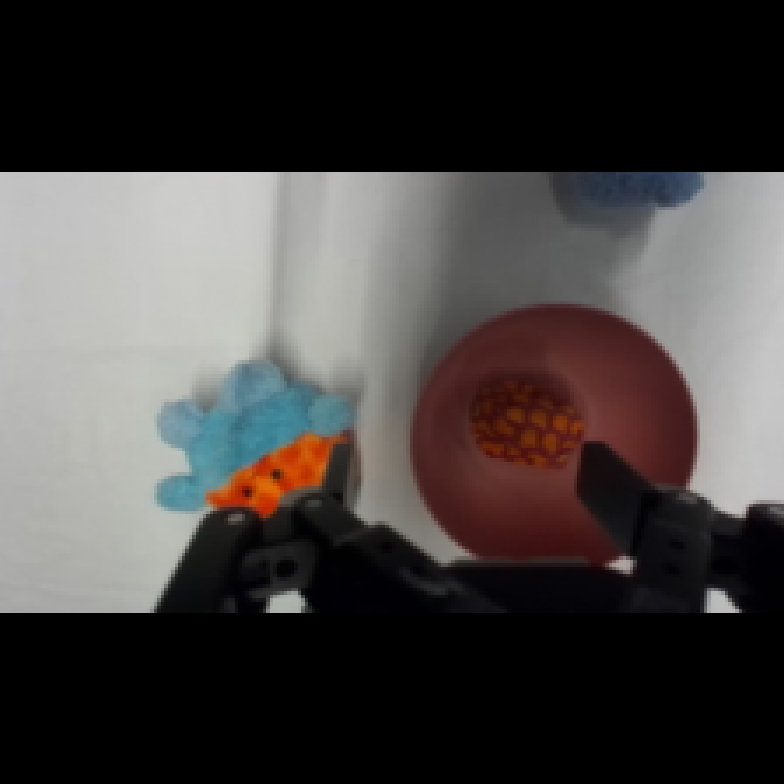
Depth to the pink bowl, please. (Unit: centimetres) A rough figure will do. 27 centimeters
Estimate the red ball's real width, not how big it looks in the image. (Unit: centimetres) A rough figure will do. 8 centimeters
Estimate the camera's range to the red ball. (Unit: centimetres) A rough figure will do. 31 centimeters
